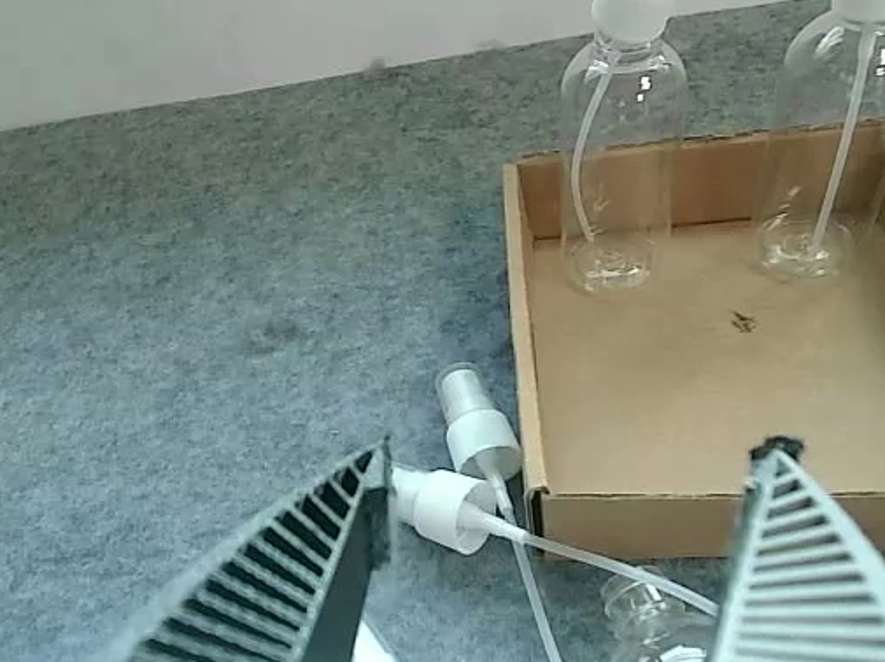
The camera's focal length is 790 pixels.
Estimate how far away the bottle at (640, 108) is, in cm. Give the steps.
Physical size ~ 4.0 cm
Edge pixels: (562, 105), (684, 111)
Apparent size = sqrt((684 - 562)**2 + (111 - 105)**2) = 122 px
Distance from the camera = focal length * physical size / apparent size = 790 * 4.0 / 122 = 25.9 cm
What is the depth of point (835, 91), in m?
0.251
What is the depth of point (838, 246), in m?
0.298
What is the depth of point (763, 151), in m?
0.304
